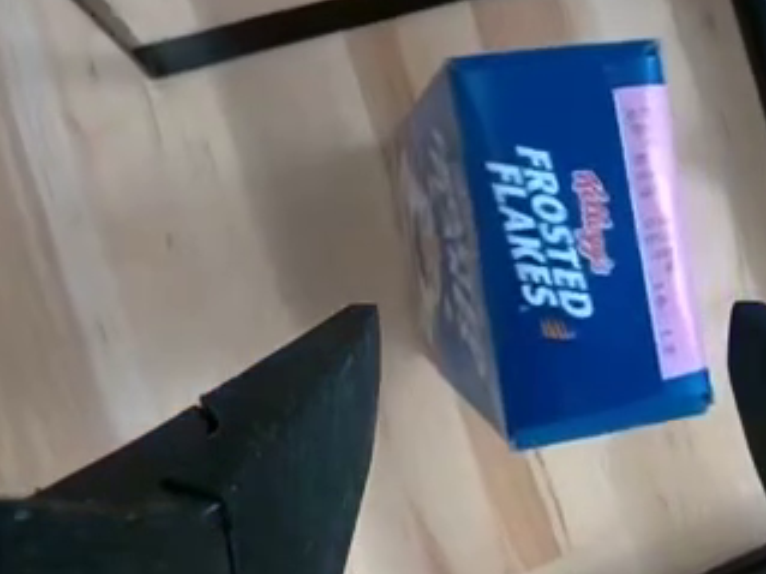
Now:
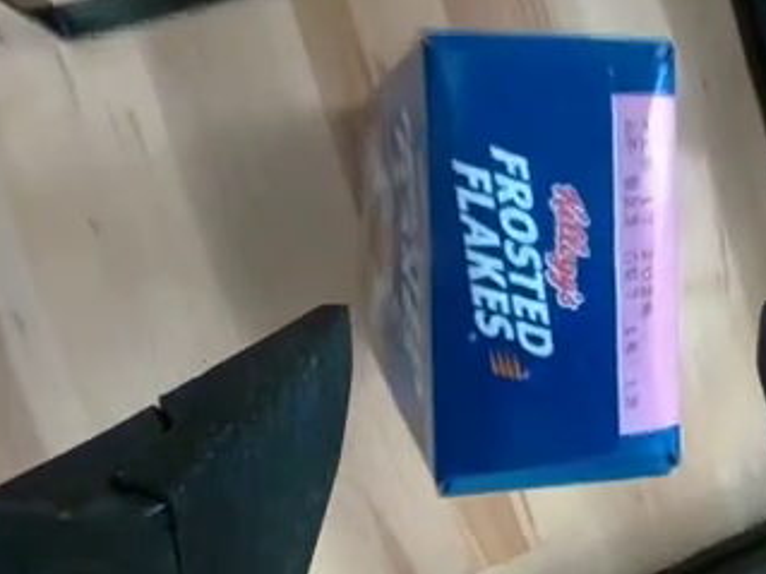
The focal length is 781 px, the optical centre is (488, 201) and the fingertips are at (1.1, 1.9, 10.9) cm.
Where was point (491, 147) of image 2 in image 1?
[517, 147]
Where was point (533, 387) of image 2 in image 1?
[579, 344]
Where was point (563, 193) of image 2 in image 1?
[583, 177]
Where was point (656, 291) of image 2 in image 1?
[675, 251]
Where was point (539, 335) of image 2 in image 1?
[579, 299]
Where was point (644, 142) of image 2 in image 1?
[647, 125]
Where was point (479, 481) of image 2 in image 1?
[542, 433]
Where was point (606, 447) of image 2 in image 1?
[650, 391]
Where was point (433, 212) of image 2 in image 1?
[475, 208]
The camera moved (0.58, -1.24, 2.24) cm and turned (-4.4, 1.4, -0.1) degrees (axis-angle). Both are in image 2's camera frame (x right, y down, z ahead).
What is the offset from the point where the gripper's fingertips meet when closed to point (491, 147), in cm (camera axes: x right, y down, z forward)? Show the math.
In image 1: (517, 147)
Lens distortion: small
With the camera's turn undone = (517, 147) rotated by (4.4, -1.4, 0.1) degrees = (498, 86)
Shift in y = 86 − 147 = -61 px
Pixels from centre = 86 − 201 = -115 px
Depth = (focal length × move down − pixels from centre × move ahead) / shift = (781 × (-1.24) − (-115) × 2.24) / (-61) = (-968.44 − (-257.6)) / (-61) = -710.84 / (-61) = 11.7 cm
Right of the camera = (x − centre x) × depth / focal length = (491 − 488) × 11.7 / 781 = 0.0 cm
Down from the camera = (y − centre y) × depth / focal length = (147 − 201) × 11.7 / 781 = -0.8 cm
From the fingertips = (right, down, depth) − fingertips = (0.0, -0.8, 11.7) − (1.1, 1.9, 10.9) = (-1.1, -2.7, 0.8) cm
Between the fingers? no
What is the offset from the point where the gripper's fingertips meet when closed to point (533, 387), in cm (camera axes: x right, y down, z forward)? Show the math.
In image 1: (579, 344)
Lens distortion: small
With the camera's turn undone = (579, 344) rotated by (4.4, -1.4, 0.1) degrees = (559, 283)
Shift in y = 283 − 387 = -104 px
Pixels from centre = 283 − 201 = 82 px
Depth = (focal length × move down − pixels from centre × move ahead) / shift = (781 × (-1.24) − 82 × 2.24) / (-104) = (-968.44 − 183.68) / (-104) = -1152.12 / (-104) = 11.1 cm
Right of the camera = (x − centre x) × depth / focal length = (533 − 488) × 11.1 / 781 = 0.6 cm
Down from the camera = (y − centre y) × depth / focal length = (387 − 201) × 11.1 / 781 = 2.6 cm
From the fingertips = (right, down, depth) − fingertips = (0.6, 2.6, 11.1) − (1.1, 1.9, 10.9) = (-0.5, 0.7, 0.2) cm
Between the fingers? yes
